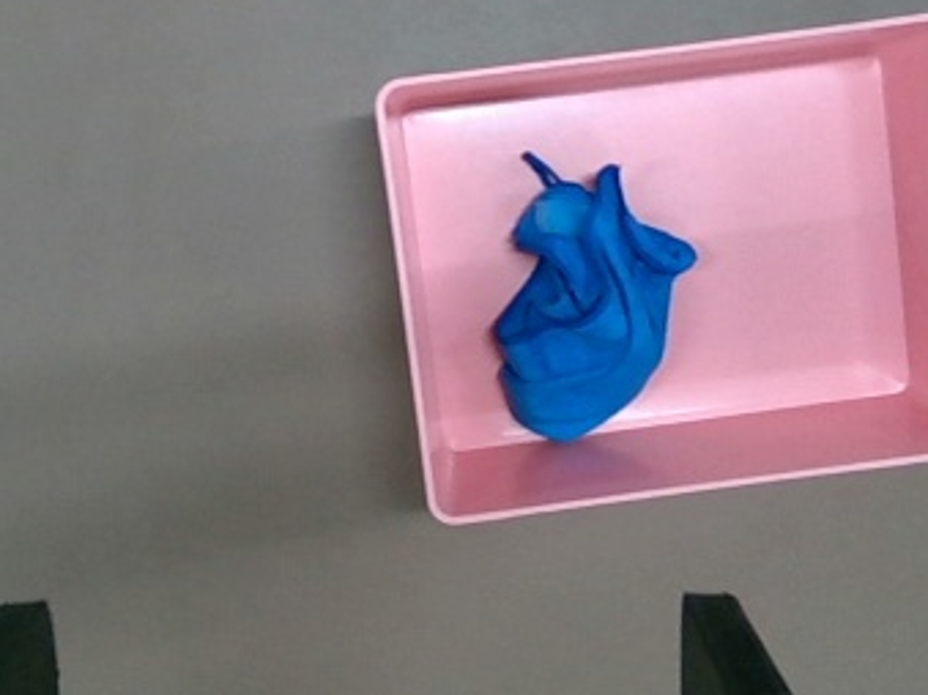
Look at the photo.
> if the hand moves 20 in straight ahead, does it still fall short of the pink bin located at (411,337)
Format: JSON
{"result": false}
